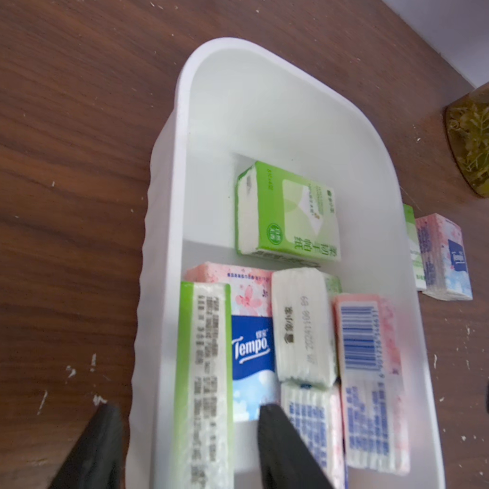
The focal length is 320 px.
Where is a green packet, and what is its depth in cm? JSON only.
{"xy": [287, 226], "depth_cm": 19.5}
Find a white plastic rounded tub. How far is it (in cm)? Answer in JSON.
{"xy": [255, 110], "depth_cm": 20.2}
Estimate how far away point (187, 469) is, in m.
0.111
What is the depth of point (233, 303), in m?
0.164
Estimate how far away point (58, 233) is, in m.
0.160
